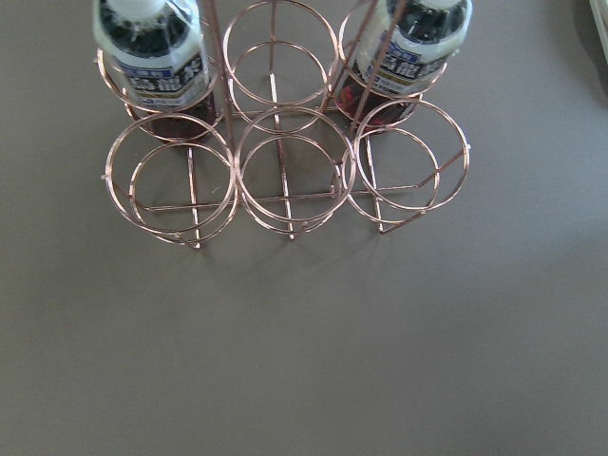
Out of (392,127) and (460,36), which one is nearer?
(460,36)

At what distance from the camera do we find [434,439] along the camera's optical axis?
1.333ft

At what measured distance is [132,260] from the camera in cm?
40.3

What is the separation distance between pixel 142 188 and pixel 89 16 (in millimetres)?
184

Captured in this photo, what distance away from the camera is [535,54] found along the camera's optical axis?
483 mm

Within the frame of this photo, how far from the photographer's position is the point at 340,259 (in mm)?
424

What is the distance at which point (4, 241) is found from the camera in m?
0.393

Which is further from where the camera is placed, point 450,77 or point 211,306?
point 450,77

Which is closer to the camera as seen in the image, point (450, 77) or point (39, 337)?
point (39, 337)

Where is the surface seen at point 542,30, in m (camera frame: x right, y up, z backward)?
(0.265, 0.222, -0.489)

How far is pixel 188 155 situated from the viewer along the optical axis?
1.382ft

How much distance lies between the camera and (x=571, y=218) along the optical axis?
457mm

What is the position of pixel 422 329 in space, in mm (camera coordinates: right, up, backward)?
(112, -94, -421)

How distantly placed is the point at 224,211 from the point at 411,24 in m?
0.233

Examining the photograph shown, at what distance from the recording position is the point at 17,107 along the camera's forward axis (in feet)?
1.355

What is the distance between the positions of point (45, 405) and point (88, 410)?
0.037 metres

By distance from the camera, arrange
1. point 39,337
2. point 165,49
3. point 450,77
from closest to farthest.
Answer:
point 165,49 → point 39,337 → point 450,77

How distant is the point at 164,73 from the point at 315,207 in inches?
8.06

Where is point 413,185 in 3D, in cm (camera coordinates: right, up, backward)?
(11.0, 4.5, -44.4)

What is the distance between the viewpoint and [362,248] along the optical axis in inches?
16.84

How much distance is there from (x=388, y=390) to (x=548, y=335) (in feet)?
0.560

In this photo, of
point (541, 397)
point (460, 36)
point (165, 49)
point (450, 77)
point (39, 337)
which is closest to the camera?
point (165, 49)

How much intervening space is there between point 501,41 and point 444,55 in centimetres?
25.0
